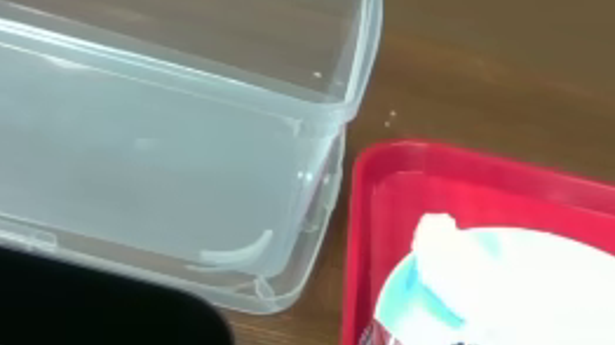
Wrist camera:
The Euclidean distance from the tub at x=5, y=59 to the spot at x=268, y=238 measures 12.3 cm.
Taking depth into account, the spot at x=409, y=289 and the spot at x=231, y=172 are 9.7 cm apart.
In this photo, of the spot at x=409, y=289 and the tub at x=5, y=59, the more distant one is the spot at x=409, y=289.
The z-distance from the camera to the spot at x=465, y=214 is 42.1 cm.
Measured from the camera, the spot at x=231, y=172 is 30.6 cm away.
The range from the camera to the spot at x=109, y=280 is 27.1 cm.
